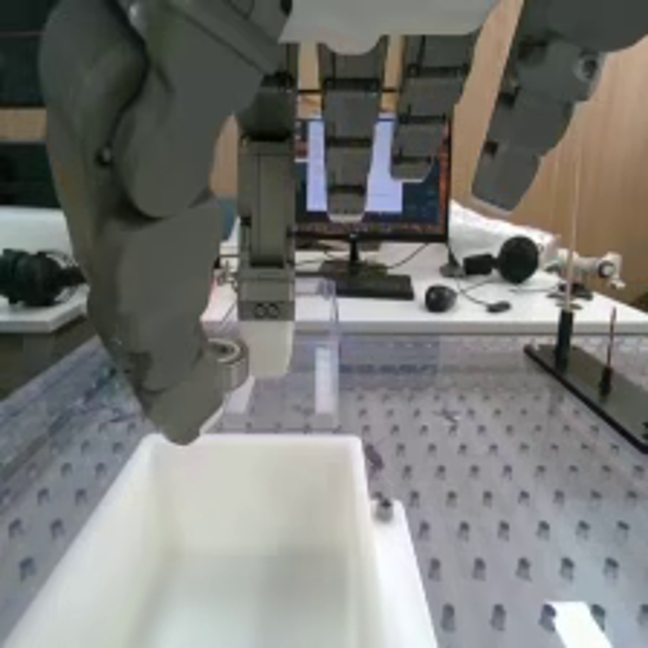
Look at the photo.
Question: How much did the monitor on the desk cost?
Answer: The photo can't show what the monitor cost.

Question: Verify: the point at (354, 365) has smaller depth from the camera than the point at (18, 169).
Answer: yes

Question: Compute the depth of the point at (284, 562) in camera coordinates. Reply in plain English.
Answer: In this image, the depth of the point at (284, 562) is roughly 0.205 meters.

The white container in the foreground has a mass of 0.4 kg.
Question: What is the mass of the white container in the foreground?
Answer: 0.4 kg

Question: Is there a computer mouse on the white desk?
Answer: Yes, a black one.

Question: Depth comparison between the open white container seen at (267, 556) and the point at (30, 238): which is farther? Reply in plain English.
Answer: Between the point at (30, 238) and the open white container seen at (267, 556), the one that lies farther from the camera is the point at (30, 238).

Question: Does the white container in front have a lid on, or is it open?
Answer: It is open at the top, with no lid on.

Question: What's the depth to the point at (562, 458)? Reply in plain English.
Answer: The depth of the point at (562, 458) is 0.297 meters.

